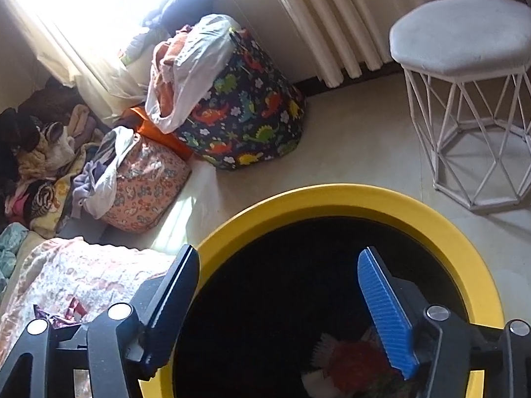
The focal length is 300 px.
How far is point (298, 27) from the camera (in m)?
1.003
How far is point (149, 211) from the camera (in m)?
1.400
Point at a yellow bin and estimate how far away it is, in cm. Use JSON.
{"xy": [274, 263], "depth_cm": 27.5}
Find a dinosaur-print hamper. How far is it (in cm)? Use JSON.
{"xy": [246, 120], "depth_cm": 110.4}
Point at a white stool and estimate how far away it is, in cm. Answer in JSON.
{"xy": [462, 41], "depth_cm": 42.9}
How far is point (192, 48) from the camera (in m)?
0.960
